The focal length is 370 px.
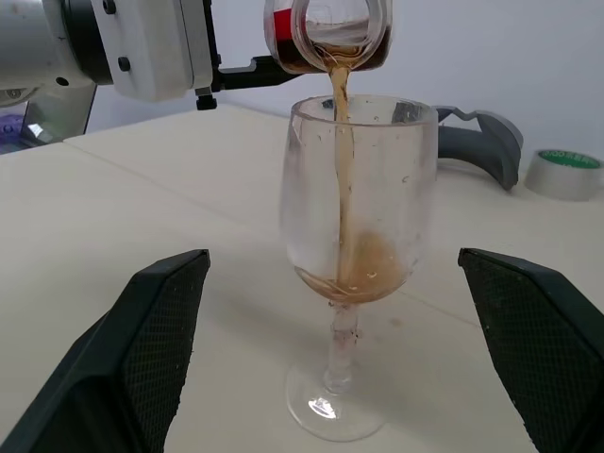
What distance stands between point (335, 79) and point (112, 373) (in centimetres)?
13.7

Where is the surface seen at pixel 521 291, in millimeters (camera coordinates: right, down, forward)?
(47, 13, 76)

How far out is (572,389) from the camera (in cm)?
6.2

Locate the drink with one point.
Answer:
(342, 180)

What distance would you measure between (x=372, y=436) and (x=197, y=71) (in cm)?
21.4

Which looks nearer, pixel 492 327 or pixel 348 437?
pixel 492 327

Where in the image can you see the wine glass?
(358,256)

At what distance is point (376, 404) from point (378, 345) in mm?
47

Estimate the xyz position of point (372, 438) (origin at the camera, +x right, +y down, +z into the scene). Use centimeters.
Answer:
(4.5, 12.1, 21.3)

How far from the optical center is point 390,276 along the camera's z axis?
6.49 inches

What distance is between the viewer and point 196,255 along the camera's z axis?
94 mm

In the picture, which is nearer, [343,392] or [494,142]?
[343,392]

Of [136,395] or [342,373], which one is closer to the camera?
[136,395]

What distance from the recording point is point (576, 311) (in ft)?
0.215

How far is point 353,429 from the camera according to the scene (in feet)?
0.714

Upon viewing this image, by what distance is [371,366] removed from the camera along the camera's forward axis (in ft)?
0.839

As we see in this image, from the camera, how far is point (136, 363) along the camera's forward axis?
60 mm

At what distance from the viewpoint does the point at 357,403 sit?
232mm

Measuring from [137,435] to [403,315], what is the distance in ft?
0.864
